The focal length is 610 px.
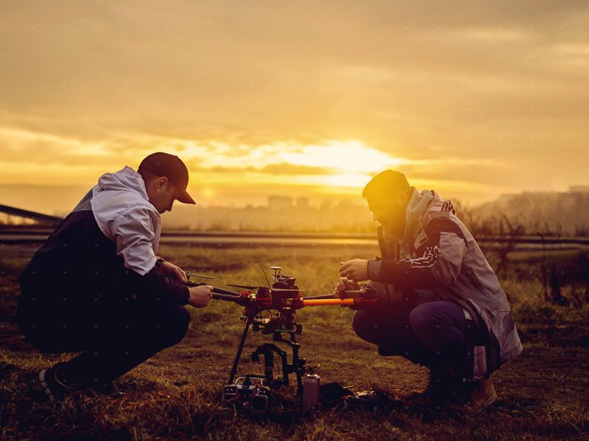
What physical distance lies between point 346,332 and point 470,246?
157 inches

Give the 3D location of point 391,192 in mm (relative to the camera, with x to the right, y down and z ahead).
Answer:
(790, -229, 4960)

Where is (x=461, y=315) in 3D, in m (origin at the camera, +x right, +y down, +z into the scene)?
(1.31, 0.75, 4.81)

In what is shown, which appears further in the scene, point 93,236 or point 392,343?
point 392,343

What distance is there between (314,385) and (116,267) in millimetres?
1704

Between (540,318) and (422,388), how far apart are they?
4078 millimetres

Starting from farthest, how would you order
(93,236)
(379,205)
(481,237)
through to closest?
(481,237), (379,205), (93,236)

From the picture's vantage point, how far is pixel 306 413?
179 inches

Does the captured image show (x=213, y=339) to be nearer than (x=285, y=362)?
No

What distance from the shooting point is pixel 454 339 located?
15.4 ft

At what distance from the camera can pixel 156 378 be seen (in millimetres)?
5398

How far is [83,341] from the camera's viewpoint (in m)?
4.42

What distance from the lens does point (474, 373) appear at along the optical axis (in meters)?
4.81

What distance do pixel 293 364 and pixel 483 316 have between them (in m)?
1.54

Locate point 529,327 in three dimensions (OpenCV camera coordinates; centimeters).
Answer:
(328, 149, 858)

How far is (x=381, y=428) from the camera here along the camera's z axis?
14.4 ft

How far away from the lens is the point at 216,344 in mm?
7810

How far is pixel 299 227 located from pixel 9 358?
21693 millimetres

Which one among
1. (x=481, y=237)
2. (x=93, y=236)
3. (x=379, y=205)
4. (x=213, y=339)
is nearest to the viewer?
(x=93, y=236)

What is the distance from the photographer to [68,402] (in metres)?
4.28

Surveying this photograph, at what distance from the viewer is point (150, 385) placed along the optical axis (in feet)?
17.0

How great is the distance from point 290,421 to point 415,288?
144 cm

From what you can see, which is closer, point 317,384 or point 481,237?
point 317,384
